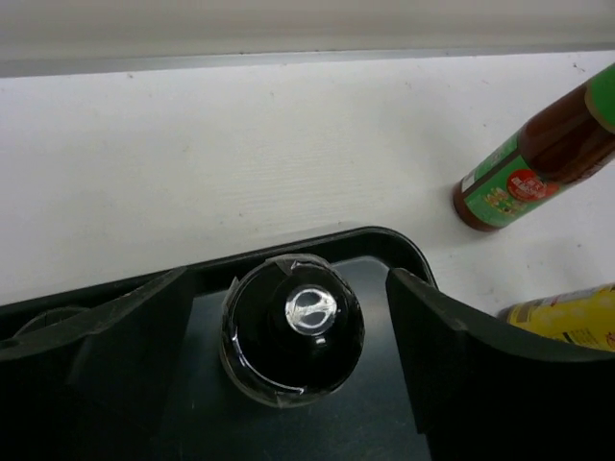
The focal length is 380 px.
Q: i need the depth for the dark-capped jar at pixel x=292, y=329
A) 23.4 cm
B) 11.5 cm
C) 48.0 cm
A: B) 11.5 cm
